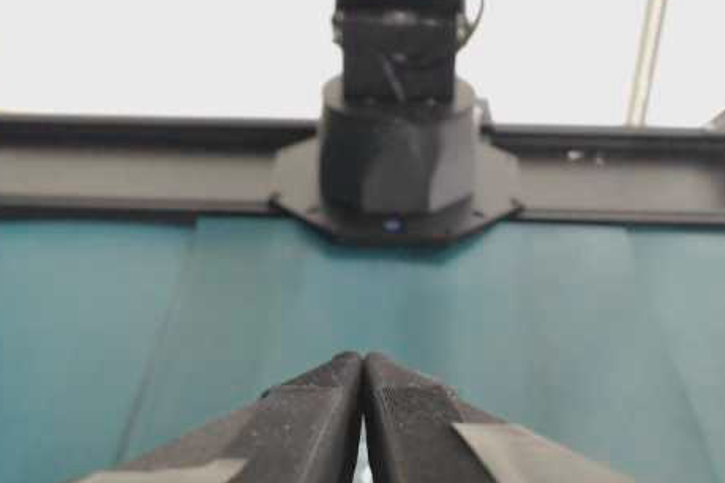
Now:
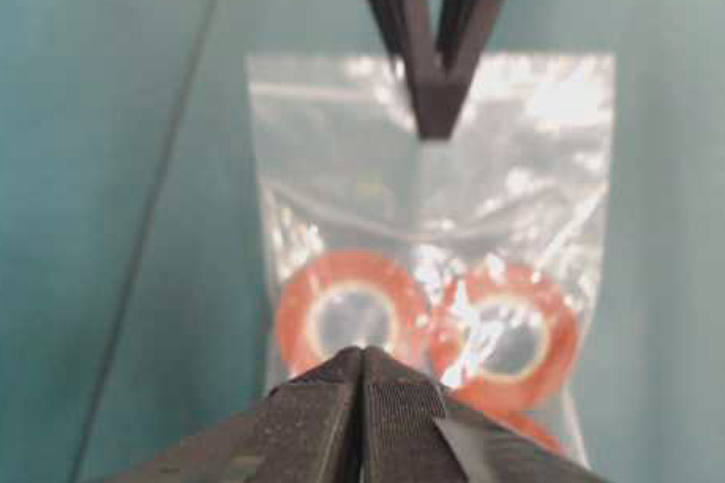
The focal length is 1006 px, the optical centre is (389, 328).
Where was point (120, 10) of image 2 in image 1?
[82, 339]
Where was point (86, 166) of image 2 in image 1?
[49, 460]
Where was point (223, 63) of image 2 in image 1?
[171, 375]
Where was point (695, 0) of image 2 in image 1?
[567, 306]
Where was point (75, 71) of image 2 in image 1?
[41, 388]
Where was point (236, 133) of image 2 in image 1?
[182, 427]
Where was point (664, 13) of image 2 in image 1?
[542, 316]
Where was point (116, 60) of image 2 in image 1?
[77, 377]
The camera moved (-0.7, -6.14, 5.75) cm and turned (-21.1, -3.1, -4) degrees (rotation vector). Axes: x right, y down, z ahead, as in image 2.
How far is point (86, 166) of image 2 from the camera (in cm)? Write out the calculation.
Same point in image 1: (49, 460)
Lens distortion: small
With the camera's turn undone = (49, 460) rotated by (21.1, 3.1, 4) degrees = (106, 63)
Disparity in y = 63 - 166 = -103 px
Pixels from centre = 63 - 328 = -265 px
Depth = (focal length * move down - pixels from centre * move ahead) / disparity = (1006 * (-6.14) - (-265) * 5.75) / (-103) = (-6176.84 - (-1523.75)) / (-103) = -4653.09 / (-103) = 45.2 cm
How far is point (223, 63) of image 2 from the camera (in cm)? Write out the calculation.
Same point in image 1: (171, 375)
Lens distortion: small
With the camera's turn undone = (171, 375) rotated by (21.1, 3.1, 4) degrees = (228, -20)
Disparity in y = -20 - 63 = -83 px
Pixels from centre = -20 - 328 = -348 px
Depth = (focal length * move down - pixels from centre * move ahead) / disparity = (1006 * (-6.14) - (-348) * 5.75) / (-83) = (-6176.84 - (-2001)) / (-83) = -4175.84 / (-83) = 50.3 cm
